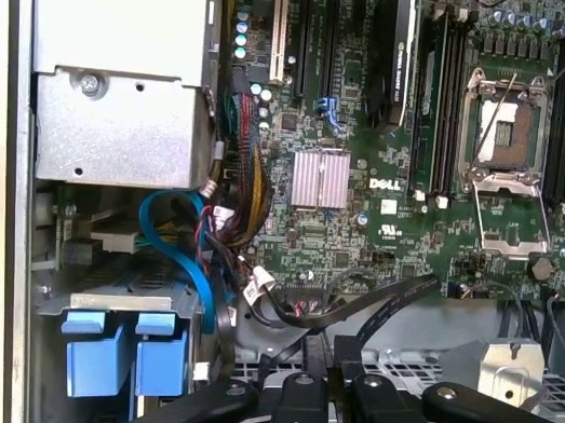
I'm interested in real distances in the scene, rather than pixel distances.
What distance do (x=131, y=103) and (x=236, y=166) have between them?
0.147m

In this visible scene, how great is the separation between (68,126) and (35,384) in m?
0.119

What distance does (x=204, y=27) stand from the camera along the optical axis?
179 mm

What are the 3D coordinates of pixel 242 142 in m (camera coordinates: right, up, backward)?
(-0.023, 0.040, -0.251)

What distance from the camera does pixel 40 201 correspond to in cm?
18.8

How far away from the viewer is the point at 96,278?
22.0 centimetres

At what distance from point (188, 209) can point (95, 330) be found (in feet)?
0.307

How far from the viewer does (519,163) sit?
13.87 inches

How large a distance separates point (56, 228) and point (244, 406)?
14.0 centimetres

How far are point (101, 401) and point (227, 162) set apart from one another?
197mm

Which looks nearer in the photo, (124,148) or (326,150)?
(124,148)

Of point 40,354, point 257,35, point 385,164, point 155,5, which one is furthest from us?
point 385,164

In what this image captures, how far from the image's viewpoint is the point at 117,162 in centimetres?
17.8

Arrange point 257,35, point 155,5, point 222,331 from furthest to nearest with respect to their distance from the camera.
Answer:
1. point 257,35
2. point 222,331
3. point 155,5

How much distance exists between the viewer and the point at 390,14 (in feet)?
0.904

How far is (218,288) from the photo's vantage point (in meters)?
0.246

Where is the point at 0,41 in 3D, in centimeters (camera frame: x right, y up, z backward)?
(-20.8, 12.6, -31.9)

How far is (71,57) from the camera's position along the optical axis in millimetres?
171

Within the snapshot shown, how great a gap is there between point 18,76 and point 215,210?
149mm

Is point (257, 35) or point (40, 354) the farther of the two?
point (257, 35)

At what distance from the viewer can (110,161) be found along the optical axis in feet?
0.582

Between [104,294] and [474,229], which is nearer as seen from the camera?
[104,294]

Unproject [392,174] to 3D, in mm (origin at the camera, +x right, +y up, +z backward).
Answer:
(89, 30, -343)
